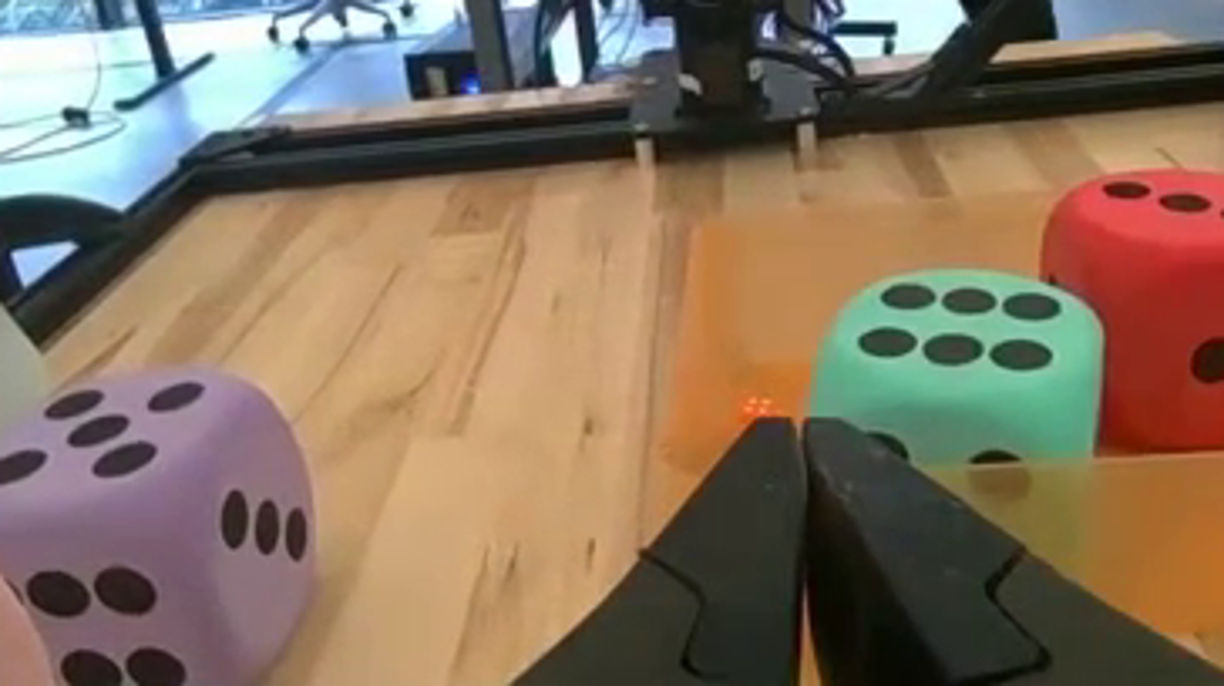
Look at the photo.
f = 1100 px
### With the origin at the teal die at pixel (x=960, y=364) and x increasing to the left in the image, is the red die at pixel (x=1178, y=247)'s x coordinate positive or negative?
Negative.

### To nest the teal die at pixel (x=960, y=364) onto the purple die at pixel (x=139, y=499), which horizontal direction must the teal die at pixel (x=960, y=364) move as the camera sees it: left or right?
Left.

